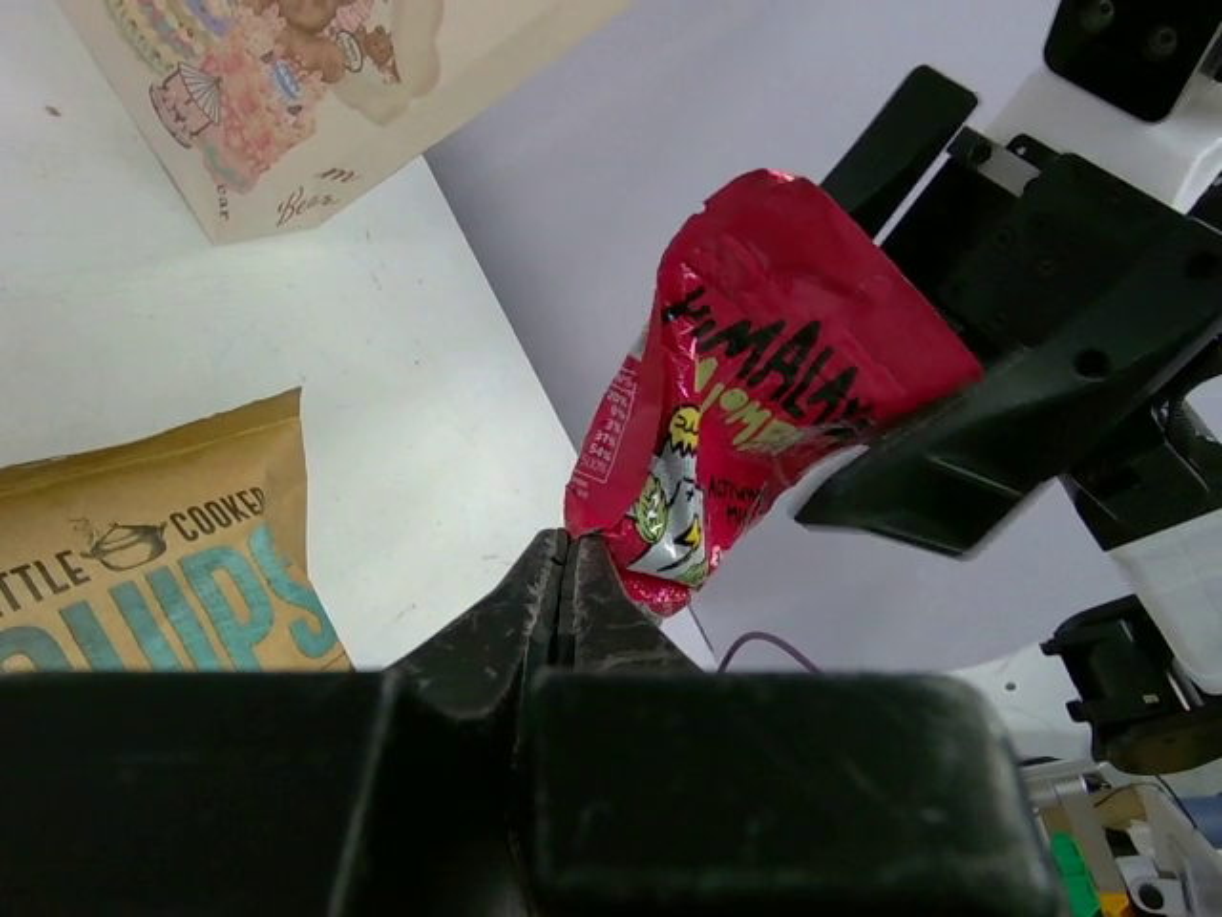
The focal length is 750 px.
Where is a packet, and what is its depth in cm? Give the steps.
Location: (791, 342)
Edge pixels: (565, 503), (885, 255)
Span in the image = sqrt((885 - 565)^2 + (503 - 255)^2) = 405 px
Physical span ≈ 8.2 cm
Depth = focal length * physical span / span in the image = 750 * 8.2 / 405 = 15.2 cm
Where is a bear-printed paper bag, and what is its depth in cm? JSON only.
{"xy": [277, 106], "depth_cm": 40.1}
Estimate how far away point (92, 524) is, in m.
0.24
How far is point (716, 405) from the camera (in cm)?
15.5
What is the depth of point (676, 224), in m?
0.74
